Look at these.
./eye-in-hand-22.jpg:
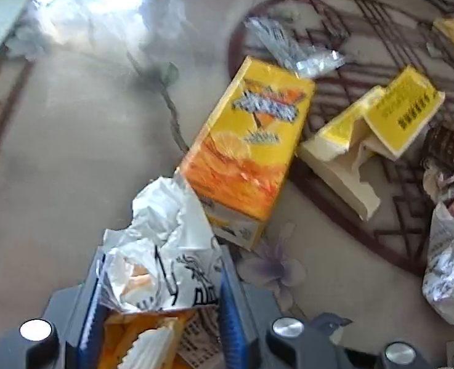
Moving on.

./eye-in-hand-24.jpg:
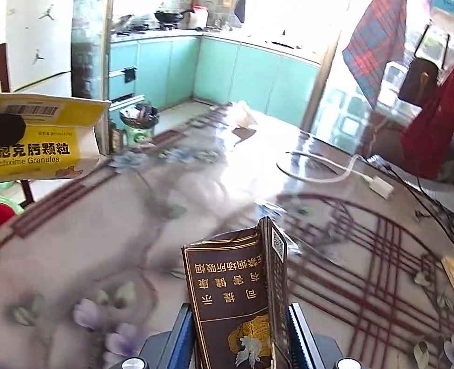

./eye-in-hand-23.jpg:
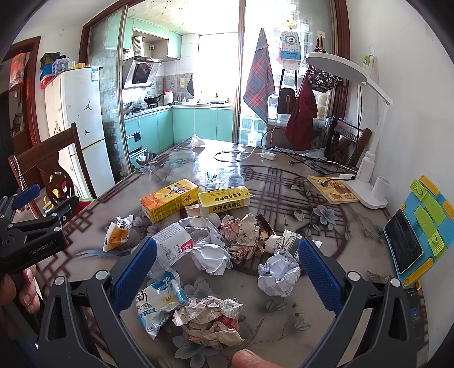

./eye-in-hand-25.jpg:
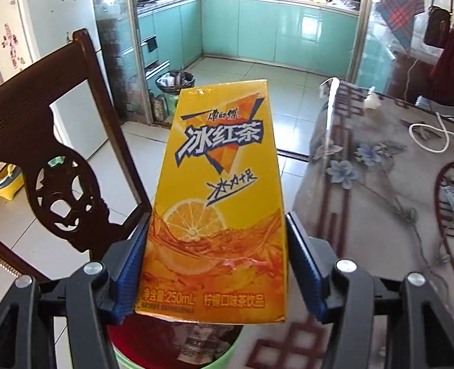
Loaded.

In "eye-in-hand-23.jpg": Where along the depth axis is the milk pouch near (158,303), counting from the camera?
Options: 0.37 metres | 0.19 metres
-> 0.19 metres
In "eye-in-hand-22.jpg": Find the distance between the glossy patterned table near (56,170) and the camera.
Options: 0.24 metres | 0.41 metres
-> 0.24 metres
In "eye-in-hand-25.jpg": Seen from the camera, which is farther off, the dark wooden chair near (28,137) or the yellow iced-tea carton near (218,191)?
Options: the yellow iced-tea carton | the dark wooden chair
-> the dark wooden chair
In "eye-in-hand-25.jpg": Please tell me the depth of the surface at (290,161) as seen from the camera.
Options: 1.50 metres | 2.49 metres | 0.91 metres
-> 1.50 metres
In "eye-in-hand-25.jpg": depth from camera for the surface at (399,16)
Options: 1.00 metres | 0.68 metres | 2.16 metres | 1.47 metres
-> 0.68 metres
